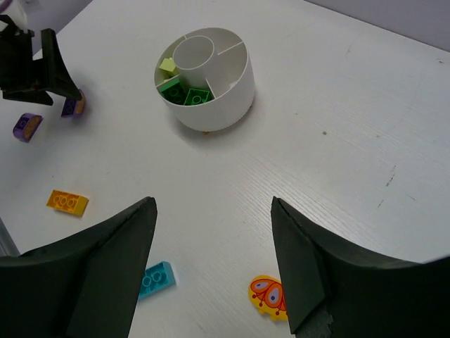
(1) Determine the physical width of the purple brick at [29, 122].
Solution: Maybe 3.9 cm.
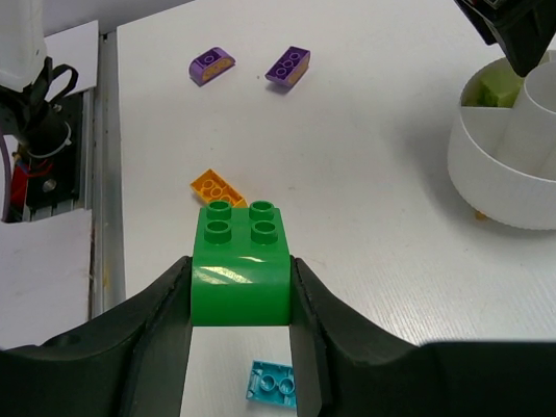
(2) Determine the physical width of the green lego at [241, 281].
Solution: Maybe 3.2 cm.
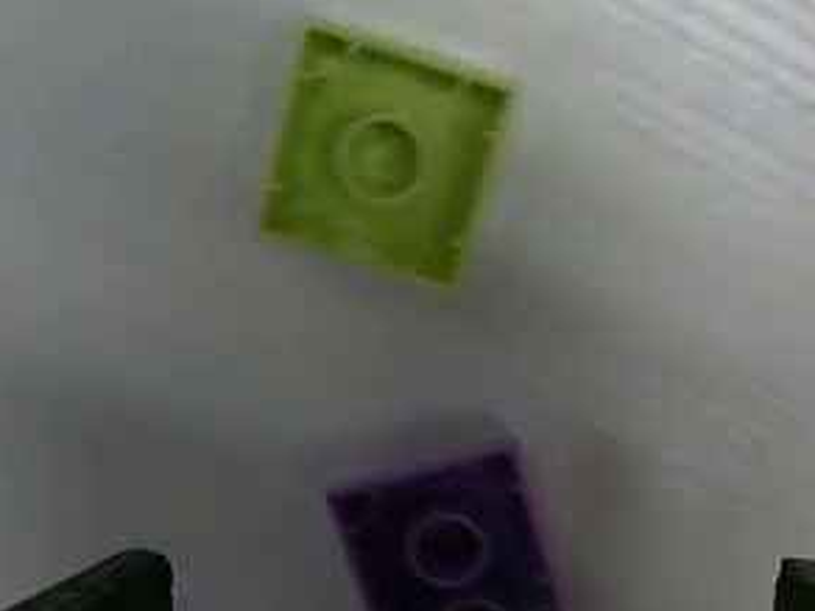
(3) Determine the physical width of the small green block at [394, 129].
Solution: Maybe 3.4 cm.
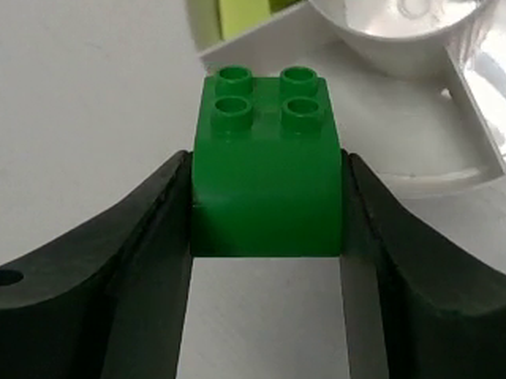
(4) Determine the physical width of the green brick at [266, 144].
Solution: Maybe 3.1 cm.
